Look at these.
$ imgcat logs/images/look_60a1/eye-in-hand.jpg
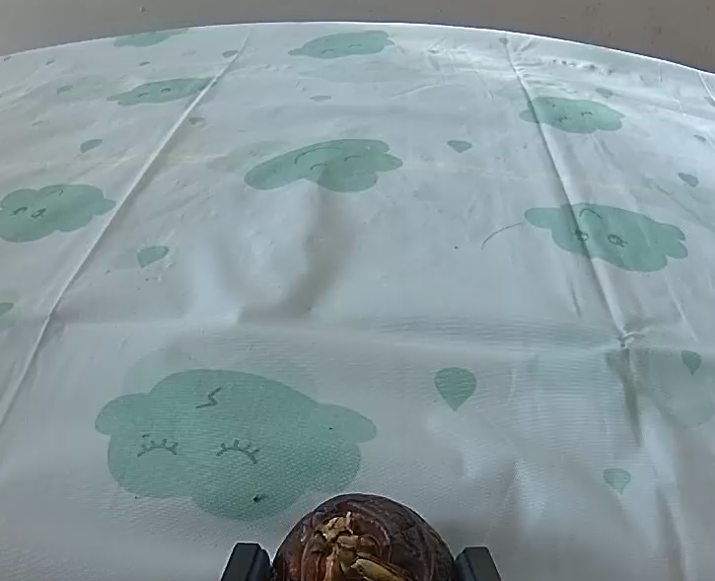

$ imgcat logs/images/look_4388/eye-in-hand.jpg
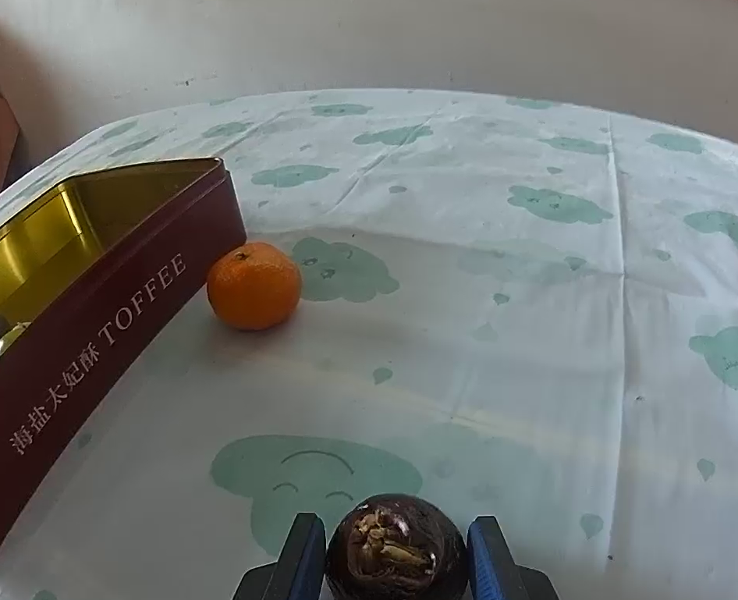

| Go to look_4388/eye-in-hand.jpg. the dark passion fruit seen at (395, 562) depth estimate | 9.7 centimeters |
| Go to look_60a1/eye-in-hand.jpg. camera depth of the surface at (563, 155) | 27.5 centimeters |
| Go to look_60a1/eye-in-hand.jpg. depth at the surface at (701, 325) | 18.6 centimeters |
